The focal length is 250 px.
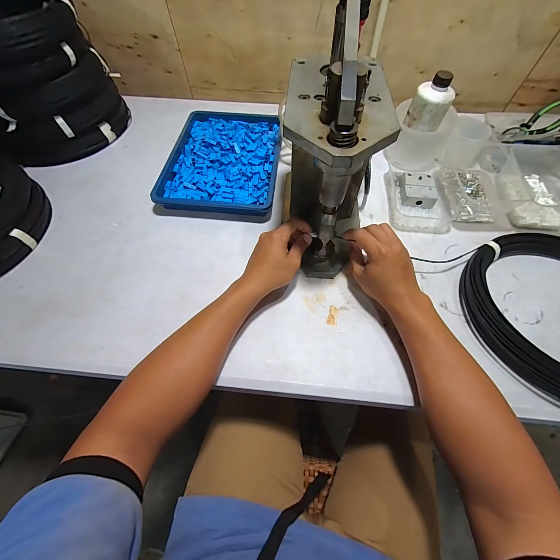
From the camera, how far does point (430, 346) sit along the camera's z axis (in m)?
0.315

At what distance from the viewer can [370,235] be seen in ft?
1.181

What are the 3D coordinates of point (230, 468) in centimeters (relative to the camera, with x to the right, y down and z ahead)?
(-8.1, 31.0, 41.7)

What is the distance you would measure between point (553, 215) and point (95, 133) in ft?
3.236

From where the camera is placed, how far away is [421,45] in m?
0.646

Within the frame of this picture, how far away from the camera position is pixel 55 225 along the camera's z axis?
49.9 cm

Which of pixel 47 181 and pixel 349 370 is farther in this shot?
pixel 47 181

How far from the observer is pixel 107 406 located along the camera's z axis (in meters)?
0.289

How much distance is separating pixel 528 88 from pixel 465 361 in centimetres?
91.0

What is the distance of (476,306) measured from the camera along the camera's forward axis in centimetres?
38.4

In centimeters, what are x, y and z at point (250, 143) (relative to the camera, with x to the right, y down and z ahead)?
(-6.8, -31.7, 57.7)

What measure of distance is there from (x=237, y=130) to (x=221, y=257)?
0.351 metres

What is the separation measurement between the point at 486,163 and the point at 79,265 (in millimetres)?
858

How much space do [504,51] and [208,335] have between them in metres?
1.023

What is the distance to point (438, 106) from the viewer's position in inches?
18.18

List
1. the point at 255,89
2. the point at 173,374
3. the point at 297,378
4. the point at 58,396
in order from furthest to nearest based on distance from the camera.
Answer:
1. the point at 58,396
2. the point at 255,89
3. the point at 297,378
4. the point at 173,374

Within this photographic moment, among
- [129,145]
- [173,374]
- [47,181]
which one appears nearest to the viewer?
[173,374]

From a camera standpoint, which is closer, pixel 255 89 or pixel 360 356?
pixel 360 356

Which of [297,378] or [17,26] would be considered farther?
[17,26]

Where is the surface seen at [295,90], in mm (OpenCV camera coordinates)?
(20, -249, 325)

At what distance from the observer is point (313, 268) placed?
17.06 inches

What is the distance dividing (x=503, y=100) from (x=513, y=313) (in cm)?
74.2

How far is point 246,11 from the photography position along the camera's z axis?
0.628 meters
